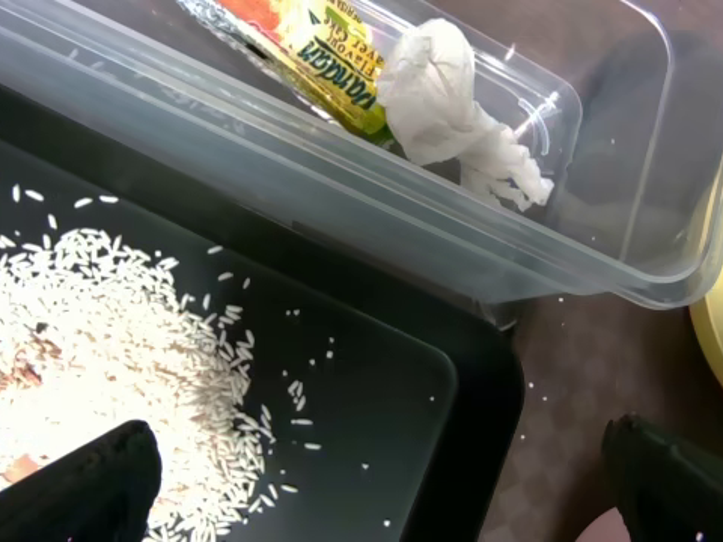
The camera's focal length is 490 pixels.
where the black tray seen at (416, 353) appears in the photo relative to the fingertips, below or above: Above.
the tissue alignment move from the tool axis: 0.02 meters to the right; 0.04 meters up.
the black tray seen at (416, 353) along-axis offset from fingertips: 0.11 meters.
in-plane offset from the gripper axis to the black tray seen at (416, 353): 0.02 meters to the right; 0.05 meters down.
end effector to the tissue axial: 0.12 meters.
